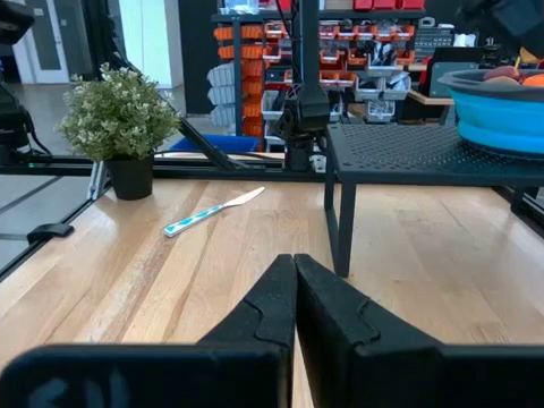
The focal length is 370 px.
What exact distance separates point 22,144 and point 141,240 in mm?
443

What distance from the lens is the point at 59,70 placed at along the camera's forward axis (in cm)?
477.5

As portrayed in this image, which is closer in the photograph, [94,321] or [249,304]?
[249,304]

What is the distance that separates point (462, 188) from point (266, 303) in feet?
2.406

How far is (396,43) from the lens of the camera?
2.154 meters

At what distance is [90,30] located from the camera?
618mm

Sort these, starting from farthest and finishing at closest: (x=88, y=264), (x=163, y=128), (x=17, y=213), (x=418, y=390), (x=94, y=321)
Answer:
1. (x=17, y=213)
2. (x=163, y=128)
3. (x=88, y=264)
4. (x=94, y=321)
5. (x=418, y=390)

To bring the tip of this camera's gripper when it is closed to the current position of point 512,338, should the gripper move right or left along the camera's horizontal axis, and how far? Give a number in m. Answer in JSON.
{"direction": "right", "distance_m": 0.226}

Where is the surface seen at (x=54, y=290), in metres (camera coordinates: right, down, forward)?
(-0.251, 0.100, 0.407)

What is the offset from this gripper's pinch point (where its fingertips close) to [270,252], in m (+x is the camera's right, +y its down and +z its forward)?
(-0.009, 0.046, 0.384)

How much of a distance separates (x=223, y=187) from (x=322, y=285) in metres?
0.627

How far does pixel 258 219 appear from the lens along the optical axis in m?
0.581

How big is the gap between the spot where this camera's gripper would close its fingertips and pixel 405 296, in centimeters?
34.5

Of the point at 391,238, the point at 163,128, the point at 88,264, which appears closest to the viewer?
the point at 88,264

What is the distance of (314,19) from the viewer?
621 mm

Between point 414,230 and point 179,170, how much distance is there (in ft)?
1.476

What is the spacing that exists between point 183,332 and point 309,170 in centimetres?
45.1

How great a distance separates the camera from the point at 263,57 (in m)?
2.381

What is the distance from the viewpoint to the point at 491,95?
391mm

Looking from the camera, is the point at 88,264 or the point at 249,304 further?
the point at 88,264

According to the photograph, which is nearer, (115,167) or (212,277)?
(212,277)

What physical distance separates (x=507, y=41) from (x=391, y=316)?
44.1 centimetres

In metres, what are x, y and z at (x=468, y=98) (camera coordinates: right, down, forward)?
(0.220, -0.119, 0.419)

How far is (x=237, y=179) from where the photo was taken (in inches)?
28.87

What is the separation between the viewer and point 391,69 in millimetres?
2158

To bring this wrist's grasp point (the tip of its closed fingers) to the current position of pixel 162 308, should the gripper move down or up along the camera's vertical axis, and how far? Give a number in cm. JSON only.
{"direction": "down", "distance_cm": 9.4}

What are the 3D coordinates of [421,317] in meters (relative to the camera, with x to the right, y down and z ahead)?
(0.153, 0.117, 0.381)
